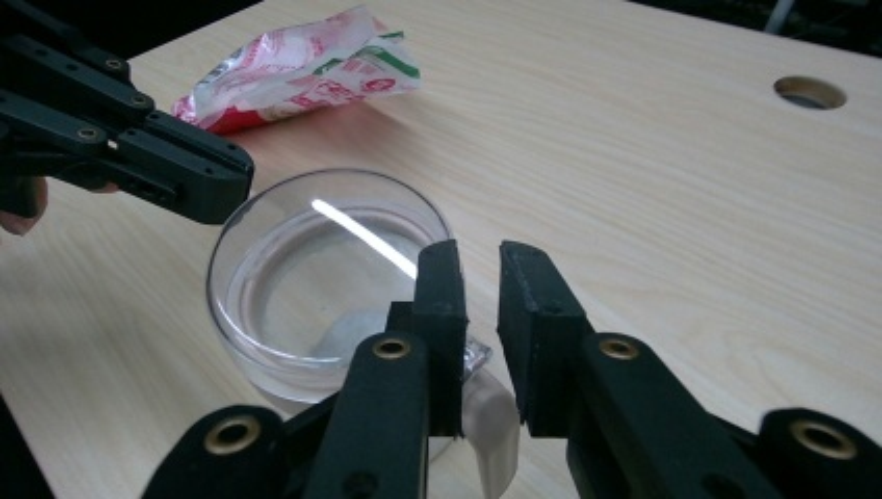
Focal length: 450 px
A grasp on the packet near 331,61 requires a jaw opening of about 6.5 centimetres.
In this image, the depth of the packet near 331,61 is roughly 27.1 centimetres.
